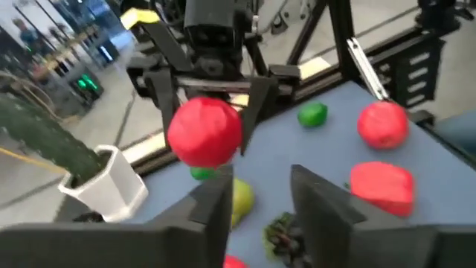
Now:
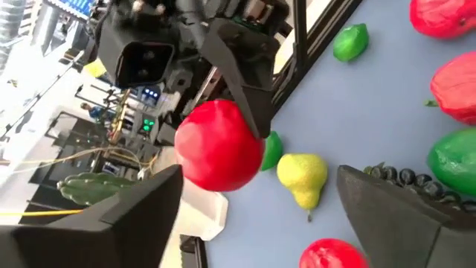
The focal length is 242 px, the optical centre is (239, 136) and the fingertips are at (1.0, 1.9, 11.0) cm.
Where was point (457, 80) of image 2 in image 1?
[366, 177]
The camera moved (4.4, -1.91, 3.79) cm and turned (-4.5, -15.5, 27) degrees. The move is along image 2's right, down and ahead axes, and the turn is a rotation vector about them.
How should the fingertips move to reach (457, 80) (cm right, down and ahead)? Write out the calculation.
Same point in image 1: (366, 177)
Lens distortion: small, but there's too little parallax to triangulate reliably
Depth by eye ≈ 24.9 cm
Right of the camera ≈ 22.8 cm
Down from the camera ≈ -5.8 cm
Offset = (right, down, depth) - fingertips = (22.8, -5.8, 24.9) - (1.0, 1.9, 11.0) = (21.8, -7.7, 13.9) cm
Between the fingers? no
